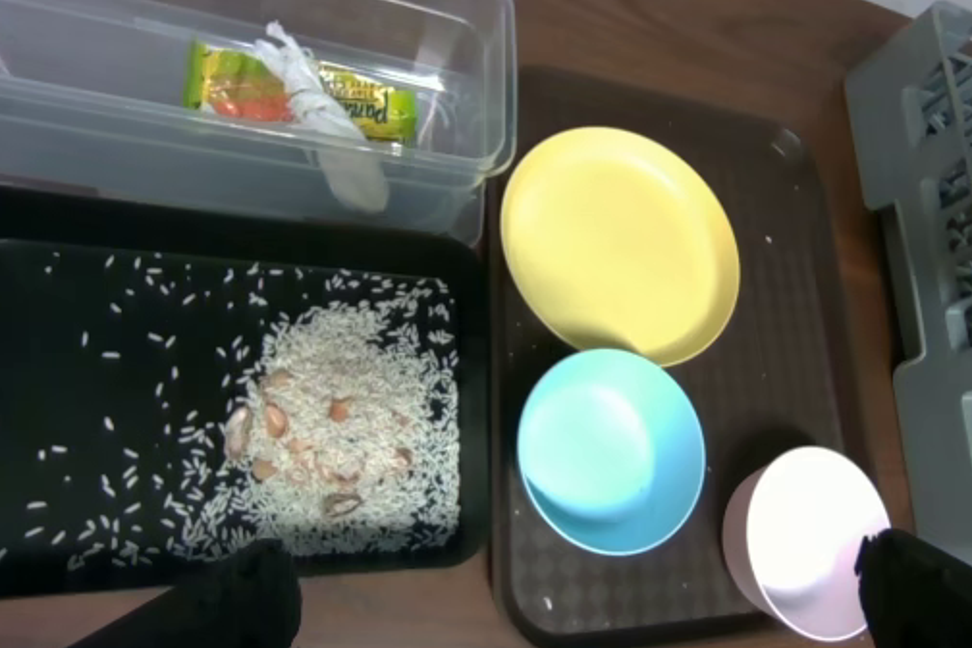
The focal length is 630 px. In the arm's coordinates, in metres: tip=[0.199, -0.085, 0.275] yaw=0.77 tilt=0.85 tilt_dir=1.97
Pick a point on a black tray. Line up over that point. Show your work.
Black tray: at (49, 386)
Spot straight below the gripper: (371, 555)
Offset right in the picture ~ -0.162 m
Offset up in the picture ~ 0.078 m
Picture right, in the arm's axes = (cos(yaw), sin(yaw)) = (cos(0.77), sin(0.77)) = (0.718, 0.696)
Picture up, in the arm's axes = (-sin(yaw), cos(yaw)) = (-0.696, 0.718)
Move = offset right * picture right + offset up * picture up = -0.162 * (0.718, 0.696) + 0.078 * (-0.696, 0.718) = (-0.171, -0.057) m
New position = tip + move = (0.199, -0.085) + (-0.171, -0.057) = (0.028, -0.142) m
Distance to move = sqrt((-0.171)**2 + (-0.057)**2) = 0.180 m
Lined up to begin with (within 0.02 m)? 0.180 >= 0.02, so no
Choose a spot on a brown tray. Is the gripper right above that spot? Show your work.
Brown tray: at (589, 602)
Spot straight below the gripper: (371, 555)
Offset right in the picture ~ 0.130 m
Offset up in the picture ~ -0.026 m
Picture right, in the arm's axes = (cos(yaw), sin(yaw)) = (cos(0.77), sin(0.77)) = (0.718, 0.696)
Picture up, in the arm's axes = (-sin(yaw), cos(yaw)) = (-0.696, 0.718)
Move = offset right * picture right + offset up * picture up = 0.130 * (0.718, 0.696) + (-0.026) * (-0.696, 0.718) = (0.111, 0.072) m
New position = tip + move = (0.199, -0.085) + (0.111, 0.072) = (0.310, -0.013) m
Distance to move = sqrt(0.111**2 + 0.072**2) = 0.132 m
Lined up (within 0.02 m)? 0.132 >= 0.02, so no
